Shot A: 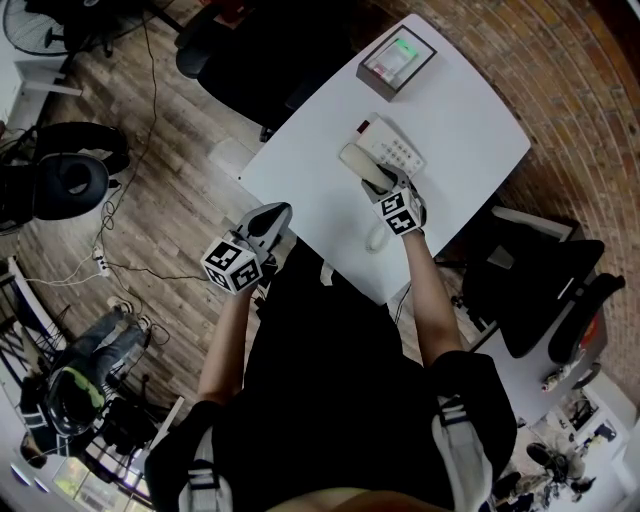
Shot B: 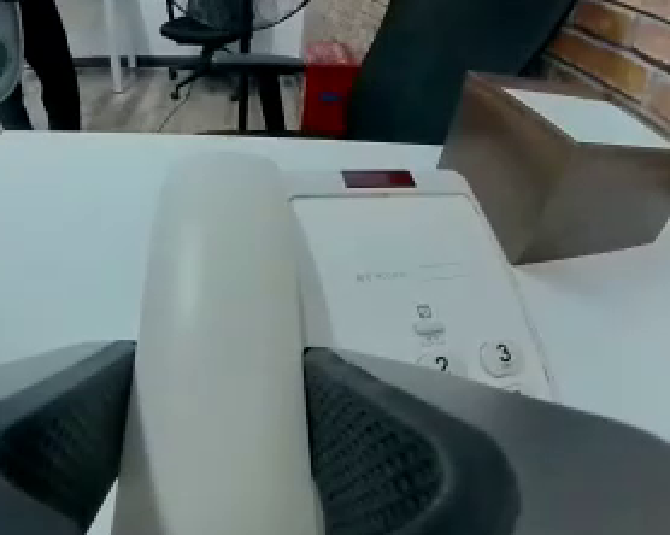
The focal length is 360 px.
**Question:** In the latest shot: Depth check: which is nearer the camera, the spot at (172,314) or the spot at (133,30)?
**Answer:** spot at (172,314)

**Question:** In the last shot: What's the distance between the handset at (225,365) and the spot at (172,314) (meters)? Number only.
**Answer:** 0.020

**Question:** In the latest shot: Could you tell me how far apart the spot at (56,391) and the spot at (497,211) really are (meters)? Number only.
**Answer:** 0.297

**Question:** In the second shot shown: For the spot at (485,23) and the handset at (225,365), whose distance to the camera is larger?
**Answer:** spot at (485,23)

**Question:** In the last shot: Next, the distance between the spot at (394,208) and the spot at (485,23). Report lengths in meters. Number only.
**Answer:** 0.549

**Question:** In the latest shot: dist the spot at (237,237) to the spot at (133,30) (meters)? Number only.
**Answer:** 2.855

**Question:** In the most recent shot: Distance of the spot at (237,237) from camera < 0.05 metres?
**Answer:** Nope

